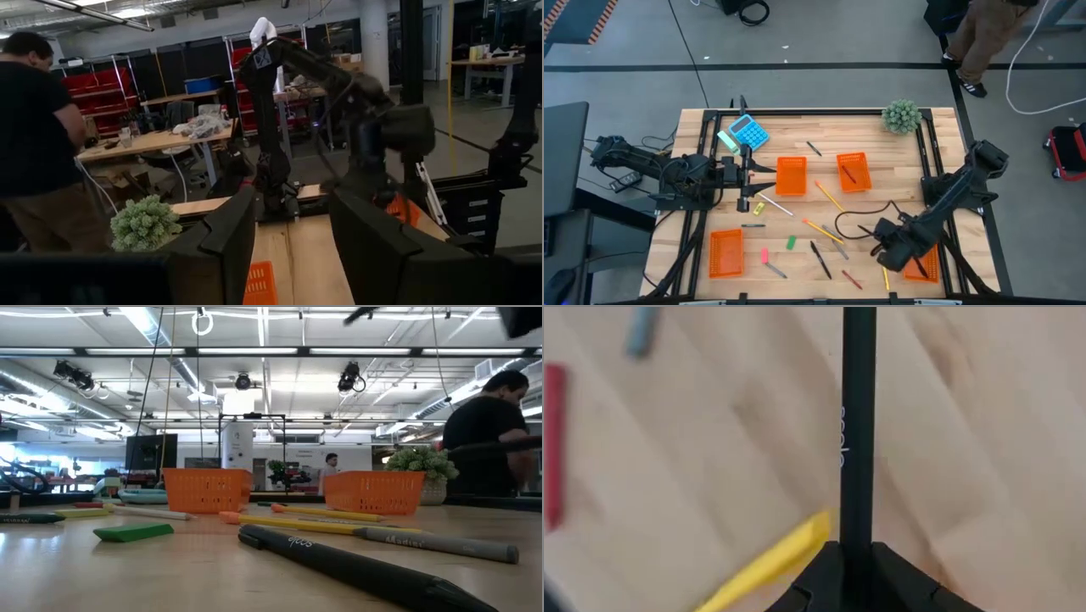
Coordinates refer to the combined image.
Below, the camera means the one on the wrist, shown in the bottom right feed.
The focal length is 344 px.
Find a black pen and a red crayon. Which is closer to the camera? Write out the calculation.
Black pen: at (859, 430), depth ≈ 9.1 cm
Red crayon: at (553, 442), depth ≈ 17.8 cm
Compare the depths: 9.1 < 17.8
Closer: black pen
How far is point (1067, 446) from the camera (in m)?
0.159
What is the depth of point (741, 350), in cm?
16.4
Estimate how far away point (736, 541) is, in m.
0.180
